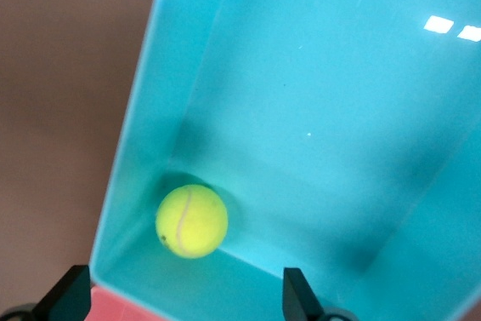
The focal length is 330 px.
[request] how far away is the tennis ball near (190,216) from the camera in this shot
1. 11 inches
2. 7 inches
[reply] 1
[request] 1 inch of clearance, enough for the tennis ball near (190,216)?
1. No
2. Yes
[reply] 1
[request] How far back from the lens is the blue bin near (308,84)?
1. 11 inches
2. 15 inches
3. 8 inches
4. 5 inches
[reply] 1
